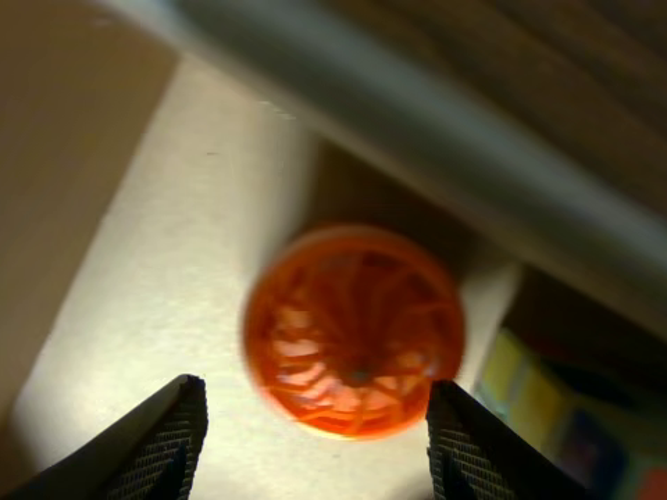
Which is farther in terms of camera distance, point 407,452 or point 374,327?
point 407,452

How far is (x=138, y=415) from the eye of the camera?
3.06 inches

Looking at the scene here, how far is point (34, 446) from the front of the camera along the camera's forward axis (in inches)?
5.28

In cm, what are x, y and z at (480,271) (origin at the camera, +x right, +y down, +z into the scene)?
(3.9, 0.6, 12.3)

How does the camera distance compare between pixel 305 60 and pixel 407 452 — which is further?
pixel 407 452

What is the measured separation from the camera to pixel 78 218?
0.119 metres

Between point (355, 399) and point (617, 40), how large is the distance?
0.107 metres

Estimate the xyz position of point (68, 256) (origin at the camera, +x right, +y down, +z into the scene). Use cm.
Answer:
(-7.3, 0.2, 12.1)

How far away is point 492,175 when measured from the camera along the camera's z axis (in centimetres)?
11.8

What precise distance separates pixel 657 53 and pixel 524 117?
0.034 meters

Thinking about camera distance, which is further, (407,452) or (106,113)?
(407,452)

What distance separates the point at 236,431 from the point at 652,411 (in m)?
0.103

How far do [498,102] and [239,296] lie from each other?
0.276 feet

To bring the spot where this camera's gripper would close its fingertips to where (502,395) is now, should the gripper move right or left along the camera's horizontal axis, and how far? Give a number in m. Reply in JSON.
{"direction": "right", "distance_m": 0.045}

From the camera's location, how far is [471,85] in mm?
113

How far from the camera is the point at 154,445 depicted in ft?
0.247

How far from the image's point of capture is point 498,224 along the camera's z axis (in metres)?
0.121

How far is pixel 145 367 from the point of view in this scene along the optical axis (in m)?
0.129

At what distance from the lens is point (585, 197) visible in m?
0.120

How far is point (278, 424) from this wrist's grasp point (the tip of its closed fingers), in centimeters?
4.3

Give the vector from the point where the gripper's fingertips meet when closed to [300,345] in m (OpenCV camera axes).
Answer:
(-0.003, -0.012, 0.009)

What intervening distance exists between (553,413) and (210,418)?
92mm

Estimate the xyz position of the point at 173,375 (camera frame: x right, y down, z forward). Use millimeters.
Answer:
(-47, 37, 129)

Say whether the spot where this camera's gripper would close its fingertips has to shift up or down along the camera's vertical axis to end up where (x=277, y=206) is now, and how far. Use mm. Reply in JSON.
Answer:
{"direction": "up", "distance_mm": 46}

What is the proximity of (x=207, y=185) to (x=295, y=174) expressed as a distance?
0.023m
